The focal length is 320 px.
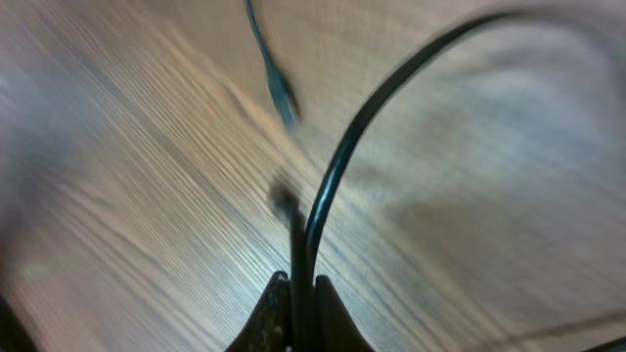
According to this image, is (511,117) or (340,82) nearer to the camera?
(511,117)

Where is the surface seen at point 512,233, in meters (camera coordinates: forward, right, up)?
(0.176, 0.113, -0.033)

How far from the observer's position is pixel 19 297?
0.36 m

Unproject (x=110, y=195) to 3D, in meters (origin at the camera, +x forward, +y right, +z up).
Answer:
(0.297, -0.188, -0.020)

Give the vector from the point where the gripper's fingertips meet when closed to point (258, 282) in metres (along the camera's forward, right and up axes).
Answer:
(0.144, -0.038, -0.046)

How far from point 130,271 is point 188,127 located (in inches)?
5.80

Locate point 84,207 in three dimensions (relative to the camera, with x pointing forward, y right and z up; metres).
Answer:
(0.312, -0.223, -0.033)

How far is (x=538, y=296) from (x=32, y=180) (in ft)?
1.52

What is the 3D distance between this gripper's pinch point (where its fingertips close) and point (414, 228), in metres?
0.12

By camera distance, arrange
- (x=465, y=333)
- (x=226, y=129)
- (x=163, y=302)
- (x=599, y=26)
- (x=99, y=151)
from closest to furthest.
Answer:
(x=599, y=26), (x=465, y=333), (x=226, y=129), (x=163, y=302), (x=99, y=151)

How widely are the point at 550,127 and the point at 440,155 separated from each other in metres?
0.06

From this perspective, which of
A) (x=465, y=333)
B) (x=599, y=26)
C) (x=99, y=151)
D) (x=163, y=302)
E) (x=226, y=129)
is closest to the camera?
(x=599, y=26)

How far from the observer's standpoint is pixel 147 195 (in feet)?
0.92

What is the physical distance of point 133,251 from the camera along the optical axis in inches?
11.33

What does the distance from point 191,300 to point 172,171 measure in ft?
0.36

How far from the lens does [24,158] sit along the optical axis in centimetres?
34.6

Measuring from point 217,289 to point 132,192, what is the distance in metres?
0.12

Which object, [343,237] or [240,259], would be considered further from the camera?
[240,259]

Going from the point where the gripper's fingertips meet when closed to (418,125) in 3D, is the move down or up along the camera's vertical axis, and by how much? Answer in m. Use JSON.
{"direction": "up", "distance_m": 0.064}

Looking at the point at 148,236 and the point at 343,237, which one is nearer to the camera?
the point at 343,237

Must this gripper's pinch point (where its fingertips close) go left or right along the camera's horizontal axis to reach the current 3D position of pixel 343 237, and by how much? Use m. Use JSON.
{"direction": "right", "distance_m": 0.023}

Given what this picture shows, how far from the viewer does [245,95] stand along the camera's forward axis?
9.30 inches

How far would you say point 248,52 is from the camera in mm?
234

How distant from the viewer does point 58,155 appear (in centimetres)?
32.4

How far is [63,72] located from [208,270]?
0.25 metres

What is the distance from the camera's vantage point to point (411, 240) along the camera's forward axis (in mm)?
196

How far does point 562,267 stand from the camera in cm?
16.7
